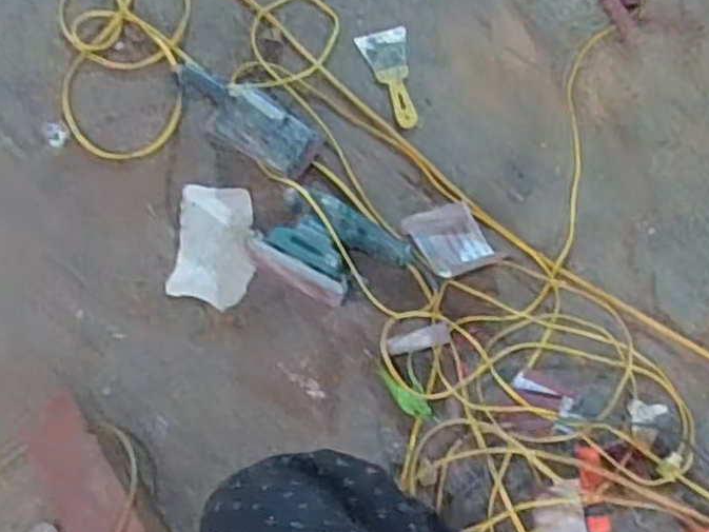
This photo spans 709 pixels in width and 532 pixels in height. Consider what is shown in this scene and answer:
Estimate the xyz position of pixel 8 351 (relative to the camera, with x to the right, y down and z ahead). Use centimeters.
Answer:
(-59.6, 15.1, 130.8)

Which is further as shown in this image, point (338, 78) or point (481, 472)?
point (338, 78)

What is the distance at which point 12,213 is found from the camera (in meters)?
1.372

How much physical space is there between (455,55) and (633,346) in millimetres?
615

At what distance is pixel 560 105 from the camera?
54.08 inches

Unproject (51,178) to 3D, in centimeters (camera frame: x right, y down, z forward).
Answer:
(-54.5, -15.5, 137.8)

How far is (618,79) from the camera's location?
1.368m

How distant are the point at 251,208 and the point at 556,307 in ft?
1.856

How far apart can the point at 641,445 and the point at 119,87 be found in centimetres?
112.3

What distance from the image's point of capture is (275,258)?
1221 mm

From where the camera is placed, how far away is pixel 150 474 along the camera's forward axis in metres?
1.231

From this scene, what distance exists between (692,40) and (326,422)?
38.13 inches

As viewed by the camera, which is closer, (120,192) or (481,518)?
(481,518)

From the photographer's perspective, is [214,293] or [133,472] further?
[214,293]

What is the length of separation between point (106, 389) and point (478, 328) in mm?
641

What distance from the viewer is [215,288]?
130.9cm

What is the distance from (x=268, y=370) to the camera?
1271 millimetres

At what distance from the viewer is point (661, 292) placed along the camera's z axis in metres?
1.278

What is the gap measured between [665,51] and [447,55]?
40.4 centimetres

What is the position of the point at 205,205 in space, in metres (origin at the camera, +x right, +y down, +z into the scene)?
(-0.262, -0.104, 1.343)

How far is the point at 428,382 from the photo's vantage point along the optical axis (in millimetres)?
1242
